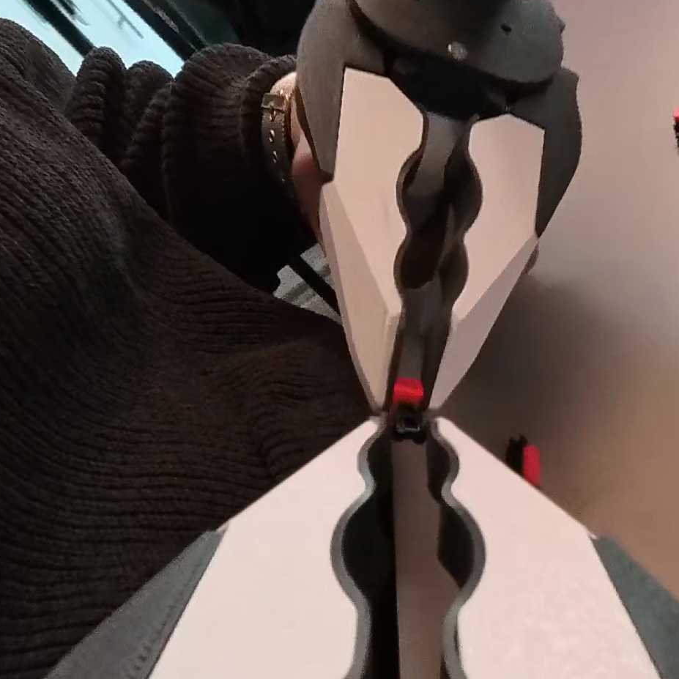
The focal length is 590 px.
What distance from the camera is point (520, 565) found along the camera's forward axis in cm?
8.0

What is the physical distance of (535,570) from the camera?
7.9 cm

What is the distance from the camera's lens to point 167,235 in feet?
1.10

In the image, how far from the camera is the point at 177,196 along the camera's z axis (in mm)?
351

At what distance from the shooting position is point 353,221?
0.17 metres

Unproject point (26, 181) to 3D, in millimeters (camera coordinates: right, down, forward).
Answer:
(-116, -54, 262)

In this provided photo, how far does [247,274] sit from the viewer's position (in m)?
0.38

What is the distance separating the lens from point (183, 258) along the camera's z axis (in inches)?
12.84

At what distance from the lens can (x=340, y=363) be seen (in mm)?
272

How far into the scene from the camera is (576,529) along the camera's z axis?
87 mm
